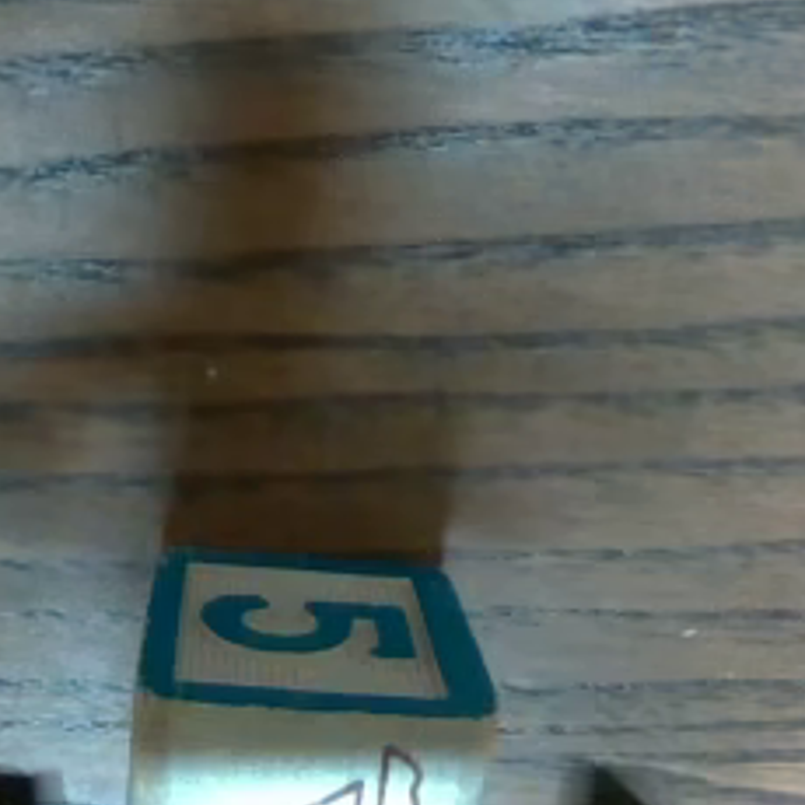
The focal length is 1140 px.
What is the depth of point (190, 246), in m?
0.108
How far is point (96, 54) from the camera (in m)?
0.103
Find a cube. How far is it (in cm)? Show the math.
Pixel: (316, 708)
Edges: (130, 772), (476, 795)
Size in pixels = √((476 - 130)² + (795 - 772)²) = 347 px
Physical size ≈ 2.7 cm
Distance from the camera = focal length · physical size / size in pixels = 1140 · 2.7 / 347 = 8.9 cm
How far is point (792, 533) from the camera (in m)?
0.117
